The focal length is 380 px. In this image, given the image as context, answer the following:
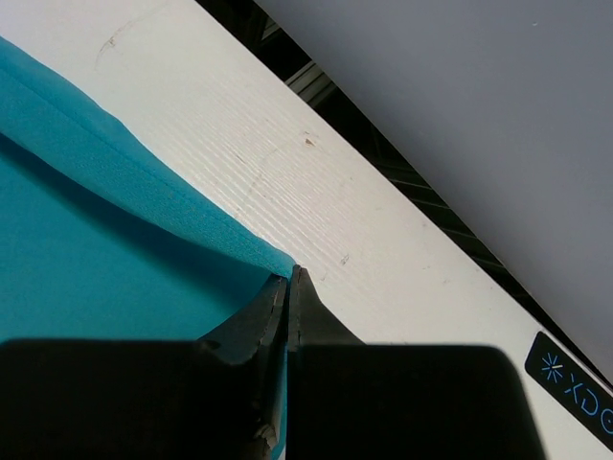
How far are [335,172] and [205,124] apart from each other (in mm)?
87

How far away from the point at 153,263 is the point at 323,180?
0.373ft

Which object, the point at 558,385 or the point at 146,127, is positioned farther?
the point at 558,385

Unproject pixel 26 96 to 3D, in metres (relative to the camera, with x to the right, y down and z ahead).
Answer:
(-0.130, -0.065, 0.172)

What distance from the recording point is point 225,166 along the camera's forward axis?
0.222 metres

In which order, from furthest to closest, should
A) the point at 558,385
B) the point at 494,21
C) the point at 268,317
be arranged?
the point at 558,385
the point at 494,21
the point at 268,317

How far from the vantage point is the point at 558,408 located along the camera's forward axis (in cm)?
25.0

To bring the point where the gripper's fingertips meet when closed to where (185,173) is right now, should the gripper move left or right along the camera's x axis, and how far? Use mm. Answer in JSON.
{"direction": "left", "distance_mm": 63}

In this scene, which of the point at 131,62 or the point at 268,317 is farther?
the point at 131,62

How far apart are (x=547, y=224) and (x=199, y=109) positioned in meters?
0.231

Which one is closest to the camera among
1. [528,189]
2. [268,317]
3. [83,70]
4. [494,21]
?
[268,317]

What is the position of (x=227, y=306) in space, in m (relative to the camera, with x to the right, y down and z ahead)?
(-0.040, 0.036, 0.190)

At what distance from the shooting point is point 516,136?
21.4cm

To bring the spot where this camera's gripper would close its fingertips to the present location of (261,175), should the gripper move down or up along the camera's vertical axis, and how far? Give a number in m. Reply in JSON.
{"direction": "up", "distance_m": 0.053}

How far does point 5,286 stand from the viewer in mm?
168

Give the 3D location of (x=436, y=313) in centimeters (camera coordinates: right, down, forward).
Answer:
(8.3, 5.0, 24.0)

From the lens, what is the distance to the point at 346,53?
0.258 m

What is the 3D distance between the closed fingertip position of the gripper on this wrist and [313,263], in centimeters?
7.4

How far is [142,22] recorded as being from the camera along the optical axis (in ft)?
0.763

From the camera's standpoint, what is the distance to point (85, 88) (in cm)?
20.9

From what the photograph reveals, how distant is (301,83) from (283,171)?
0.080 metres

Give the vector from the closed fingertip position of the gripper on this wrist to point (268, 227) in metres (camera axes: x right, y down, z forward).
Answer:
(-0.016, -0.021, 0.071)

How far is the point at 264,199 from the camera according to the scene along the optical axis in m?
0.224

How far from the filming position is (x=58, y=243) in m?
0.177

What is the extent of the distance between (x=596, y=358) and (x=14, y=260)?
1.260ft

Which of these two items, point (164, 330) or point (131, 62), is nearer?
point (164, 330)

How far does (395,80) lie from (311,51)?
0.073 m
